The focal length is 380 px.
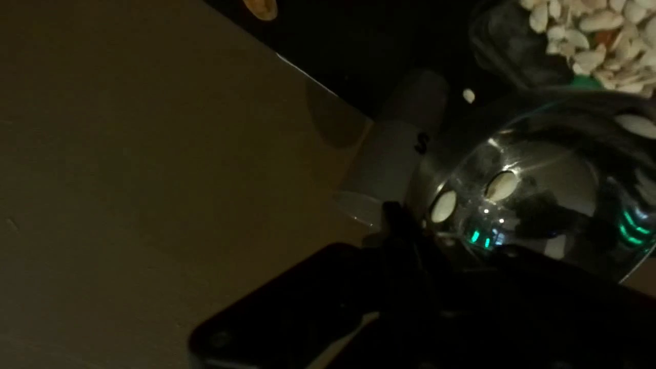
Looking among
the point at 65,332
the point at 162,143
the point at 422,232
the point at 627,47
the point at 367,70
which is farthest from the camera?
the point at 367,70

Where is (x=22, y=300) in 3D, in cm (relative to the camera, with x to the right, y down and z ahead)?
(-30.4, 11.3, 37.2)

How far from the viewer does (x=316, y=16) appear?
1.477ft

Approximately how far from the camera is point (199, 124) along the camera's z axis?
477 millimetres

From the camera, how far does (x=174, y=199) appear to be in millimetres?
448

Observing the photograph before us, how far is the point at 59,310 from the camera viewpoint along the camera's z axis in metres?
0.38

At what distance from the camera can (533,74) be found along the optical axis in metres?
0.35

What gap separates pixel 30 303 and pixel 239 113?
30.5cm

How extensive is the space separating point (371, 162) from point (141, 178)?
26.6cm

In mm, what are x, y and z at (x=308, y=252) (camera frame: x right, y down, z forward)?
(-29, 88, 499)

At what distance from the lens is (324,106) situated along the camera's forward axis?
0.56 meters

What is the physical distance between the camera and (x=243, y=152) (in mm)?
492

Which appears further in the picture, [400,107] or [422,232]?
[400,107]

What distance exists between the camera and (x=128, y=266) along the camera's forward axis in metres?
0.41

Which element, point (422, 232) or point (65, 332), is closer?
point (422, 232)

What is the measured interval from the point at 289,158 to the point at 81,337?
30.7 cm

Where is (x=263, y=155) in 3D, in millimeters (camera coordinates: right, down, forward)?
(-90, -41, 503)

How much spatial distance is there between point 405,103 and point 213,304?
32.8 cm

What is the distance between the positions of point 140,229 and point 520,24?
43.3 cm

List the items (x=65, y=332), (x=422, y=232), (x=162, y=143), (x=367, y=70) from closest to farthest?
(x=422, y=232) < (x=65, y=332) < (x=162, y=143) < (x=367, y=70)

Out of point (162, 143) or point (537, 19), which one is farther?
point (162, 143)

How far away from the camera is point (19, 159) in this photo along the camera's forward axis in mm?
392

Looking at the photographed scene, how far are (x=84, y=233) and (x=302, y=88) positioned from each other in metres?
0.33
